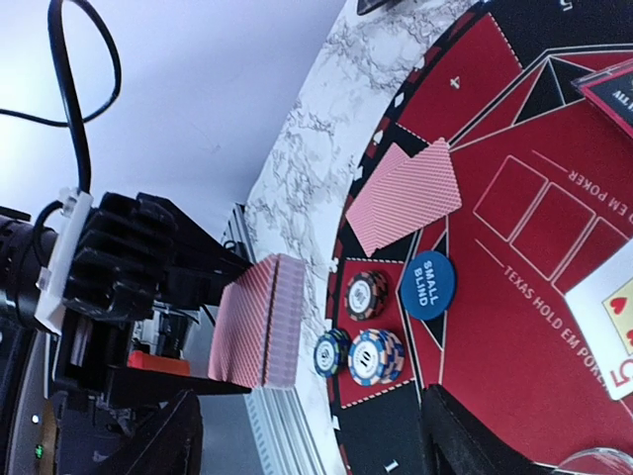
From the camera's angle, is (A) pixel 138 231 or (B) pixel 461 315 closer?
(A) pixel 138 231

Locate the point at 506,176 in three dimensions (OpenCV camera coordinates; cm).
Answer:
(12.6, -3.7, 19.0)

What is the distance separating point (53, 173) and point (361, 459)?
70.9cm

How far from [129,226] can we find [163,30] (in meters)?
0.539

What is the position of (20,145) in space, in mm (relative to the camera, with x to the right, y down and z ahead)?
(-566, -175, 489)

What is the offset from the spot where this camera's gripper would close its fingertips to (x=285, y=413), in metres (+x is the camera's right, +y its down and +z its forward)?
(-0.027, 0.152, 0.261)

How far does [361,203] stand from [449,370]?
0.176 metres

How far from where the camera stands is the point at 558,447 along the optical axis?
11.8cm

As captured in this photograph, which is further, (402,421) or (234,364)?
(402,421)

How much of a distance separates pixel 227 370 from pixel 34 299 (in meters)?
0.110

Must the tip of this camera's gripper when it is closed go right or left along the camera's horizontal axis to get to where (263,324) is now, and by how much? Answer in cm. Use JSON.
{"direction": "left", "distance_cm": 2.1}

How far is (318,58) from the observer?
0.504 meters

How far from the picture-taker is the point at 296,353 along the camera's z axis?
146mm

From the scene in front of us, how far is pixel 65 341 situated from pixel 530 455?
24.0 cm

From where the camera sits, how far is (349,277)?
12.26 inches

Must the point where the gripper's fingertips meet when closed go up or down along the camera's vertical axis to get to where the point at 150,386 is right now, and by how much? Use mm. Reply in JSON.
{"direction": "down", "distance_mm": 19}

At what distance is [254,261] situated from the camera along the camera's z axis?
0.538m

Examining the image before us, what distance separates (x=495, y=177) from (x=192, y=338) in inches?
30.99

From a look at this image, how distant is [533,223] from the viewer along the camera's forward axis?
0.551 feet

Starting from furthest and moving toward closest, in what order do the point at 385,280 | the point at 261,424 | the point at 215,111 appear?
the point at 215,111 > the point at 261,424 > the point at 385,280

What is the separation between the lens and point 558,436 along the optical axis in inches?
4.75

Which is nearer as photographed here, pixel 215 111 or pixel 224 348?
pixel 224 348

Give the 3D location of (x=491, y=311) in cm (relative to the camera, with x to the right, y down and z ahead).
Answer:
(10.9, 4.5, 18.1)

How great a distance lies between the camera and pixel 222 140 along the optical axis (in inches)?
24.24

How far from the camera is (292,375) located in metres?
0.141

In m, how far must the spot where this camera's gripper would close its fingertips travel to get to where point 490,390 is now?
0.133

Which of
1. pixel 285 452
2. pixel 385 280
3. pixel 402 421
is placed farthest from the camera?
pixel 285 452
